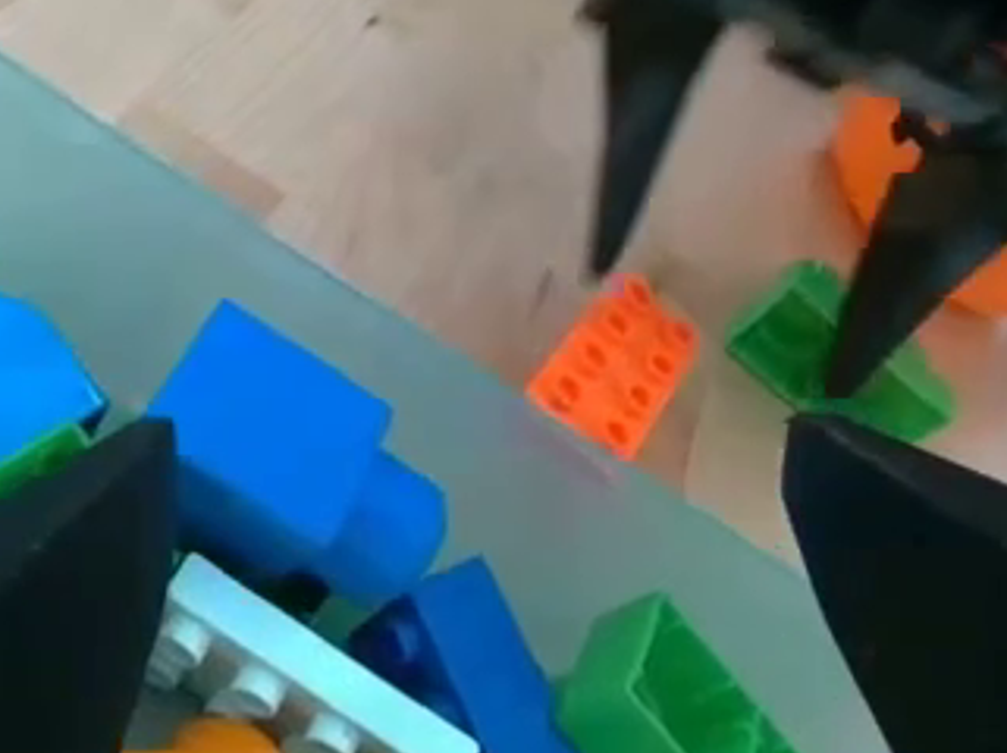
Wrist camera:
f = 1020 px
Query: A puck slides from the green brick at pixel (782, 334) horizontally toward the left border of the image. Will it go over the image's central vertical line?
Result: Yes
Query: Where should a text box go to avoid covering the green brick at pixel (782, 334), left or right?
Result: Left
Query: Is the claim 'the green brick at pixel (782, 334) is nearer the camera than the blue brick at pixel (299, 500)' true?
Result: No
